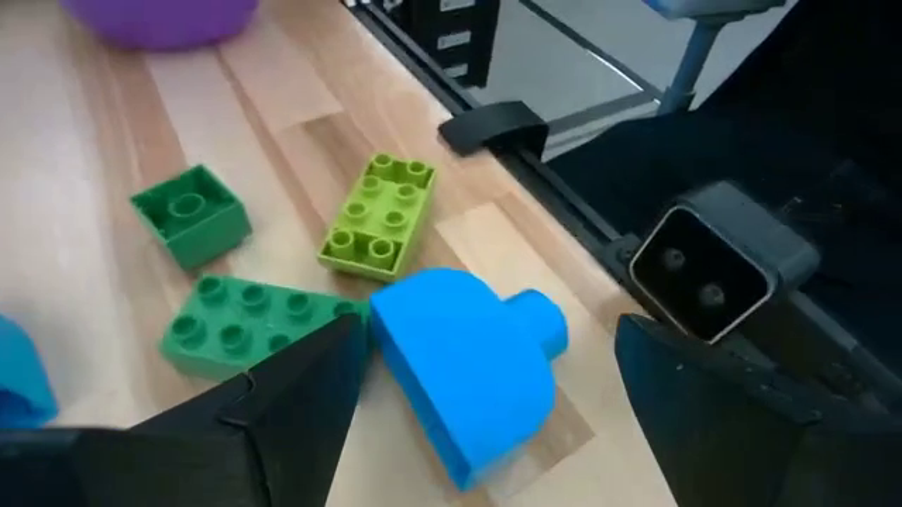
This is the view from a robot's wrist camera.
(1) Is the tool center point of the end effector to the right of the long green brick at (243, 317)? Answer yes or no.
Solution: Yes.
(2) Would moving the gripper to the right take it away from the small green brick at (192, 213)? Answer yes or no.
Solution: Yes.
(3) On the screen, to get to the small green brick at (192, 213), which vertical direction does the long green brick at (243, 317) need to take?
Solution: up
